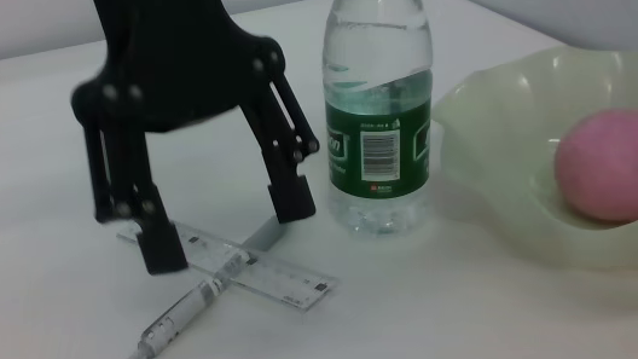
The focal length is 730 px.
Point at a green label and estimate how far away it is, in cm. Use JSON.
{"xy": [380, 154], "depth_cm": 39.9}
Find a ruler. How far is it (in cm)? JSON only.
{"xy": [270, 279], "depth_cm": 40.5}
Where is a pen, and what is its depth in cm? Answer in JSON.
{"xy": [197, 302], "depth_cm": 38.4}
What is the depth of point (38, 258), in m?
0.45
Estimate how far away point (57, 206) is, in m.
0.50
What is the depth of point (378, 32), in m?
0.38
